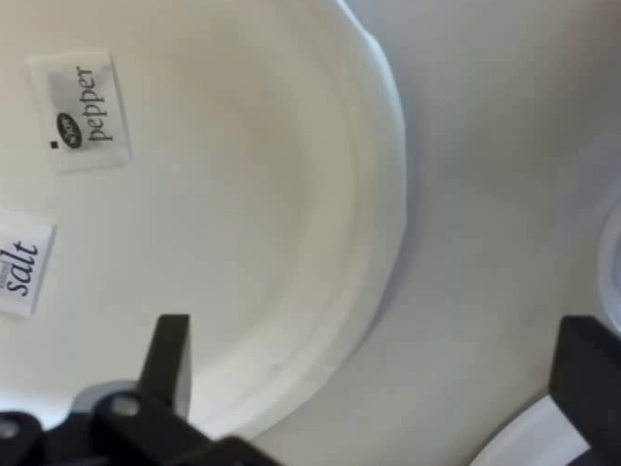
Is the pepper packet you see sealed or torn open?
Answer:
The pepper packet looks sealed.
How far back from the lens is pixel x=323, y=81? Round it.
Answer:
Approx. 23 cm.
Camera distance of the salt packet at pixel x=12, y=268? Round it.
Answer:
Approx. 23 cm.
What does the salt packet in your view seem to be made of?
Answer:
It seems to be made of paper.
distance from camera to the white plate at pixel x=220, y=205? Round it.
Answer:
Approx. 24 cm.
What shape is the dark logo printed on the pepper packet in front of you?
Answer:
The dark logo is an oval.
